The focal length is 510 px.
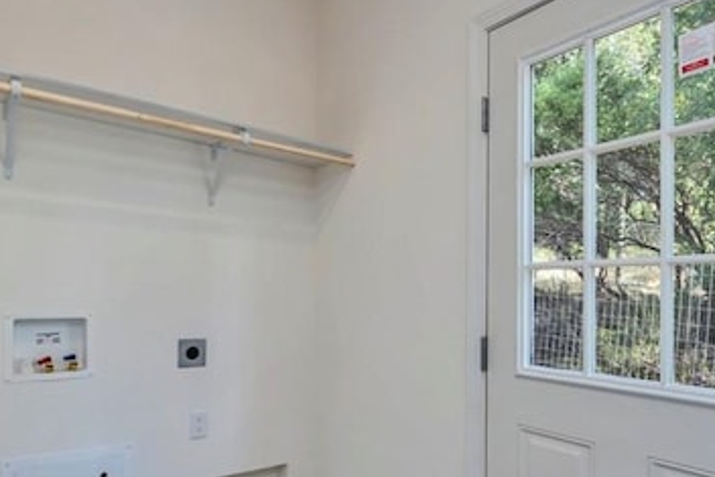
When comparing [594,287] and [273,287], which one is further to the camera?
[273,287]

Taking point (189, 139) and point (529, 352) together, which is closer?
point (529, 352)

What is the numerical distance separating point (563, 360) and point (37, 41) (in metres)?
2.01

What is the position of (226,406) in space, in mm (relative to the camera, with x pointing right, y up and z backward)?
(-561, -719, -2052)

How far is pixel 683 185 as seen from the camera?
4.21ft

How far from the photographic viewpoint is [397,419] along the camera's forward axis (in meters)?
1.89

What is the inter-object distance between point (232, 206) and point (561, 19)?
4.35ft

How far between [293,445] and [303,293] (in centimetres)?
70

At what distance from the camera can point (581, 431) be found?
137 centimetres

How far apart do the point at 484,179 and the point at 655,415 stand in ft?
2.69

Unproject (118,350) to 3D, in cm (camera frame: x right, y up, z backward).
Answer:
(-89, -42, -180)

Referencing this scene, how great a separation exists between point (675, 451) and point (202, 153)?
1.84 meters

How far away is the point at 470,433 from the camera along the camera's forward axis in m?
1.61

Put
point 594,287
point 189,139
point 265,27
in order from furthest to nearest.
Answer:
point 265,27
point 189,139
point 594,287

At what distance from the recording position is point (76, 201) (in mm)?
1780

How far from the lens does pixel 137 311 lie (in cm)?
186

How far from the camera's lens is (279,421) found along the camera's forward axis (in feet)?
7.19

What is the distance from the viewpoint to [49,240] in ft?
5.60

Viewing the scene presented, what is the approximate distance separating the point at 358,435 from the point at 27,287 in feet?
4.49

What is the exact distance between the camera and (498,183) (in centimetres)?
166

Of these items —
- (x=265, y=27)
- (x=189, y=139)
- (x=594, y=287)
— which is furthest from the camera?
(x=265, y=27)

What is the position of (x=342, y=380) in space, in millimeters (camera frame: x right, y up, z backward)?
(-75, -633, -2183)

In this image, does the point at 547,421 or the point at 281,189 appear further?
the point at 281,189
